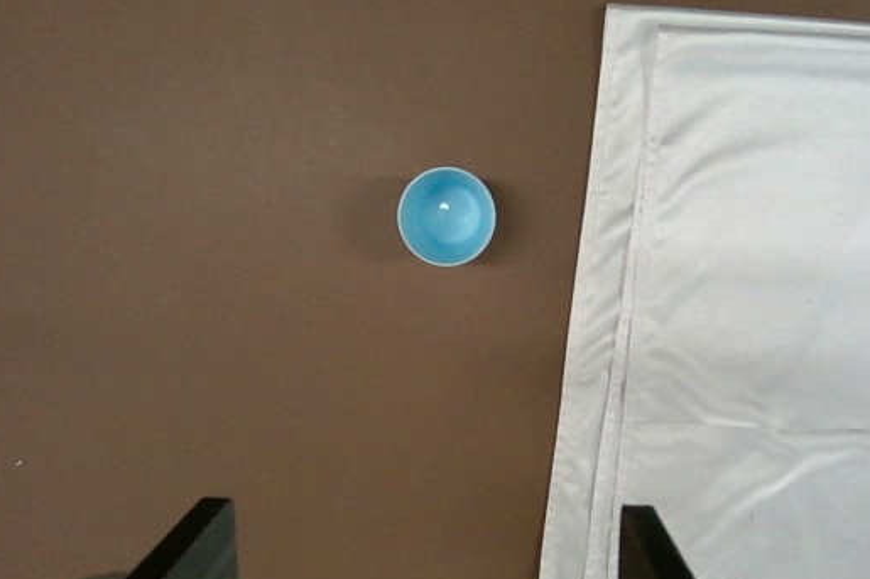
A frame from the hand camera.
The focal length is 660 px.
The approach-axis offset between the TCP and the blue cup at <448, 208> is 17in.
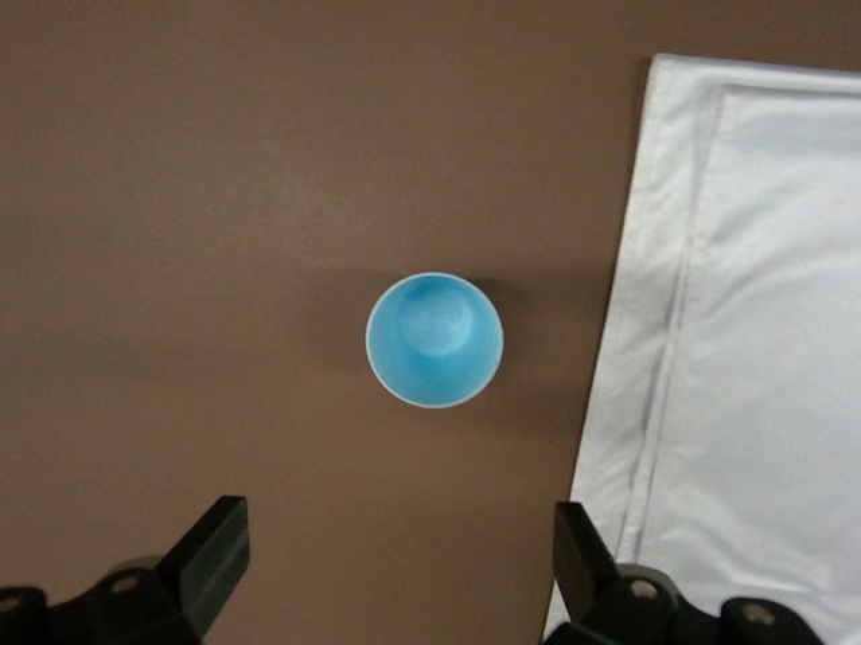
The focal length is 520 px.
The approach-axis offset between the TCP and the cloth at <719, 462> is 8in.
